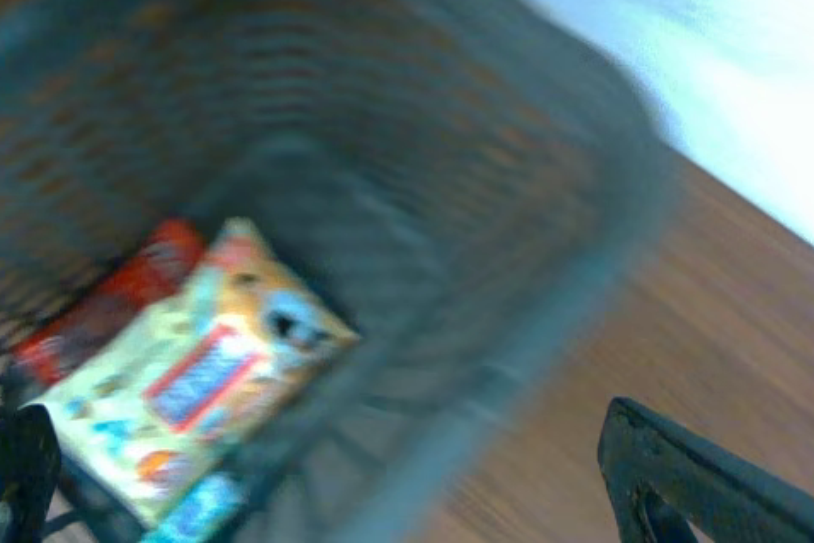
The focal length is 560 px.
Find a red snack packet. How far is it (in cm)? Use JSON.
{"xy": [65, 344], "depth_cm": 43.8}
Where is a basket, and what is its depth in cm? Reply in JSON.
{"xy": [300, 80], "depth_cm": 46.1}
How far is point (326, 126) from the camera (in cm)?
49.9
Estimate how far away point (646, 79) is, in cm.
54.1
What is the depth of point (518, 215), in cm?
35.8
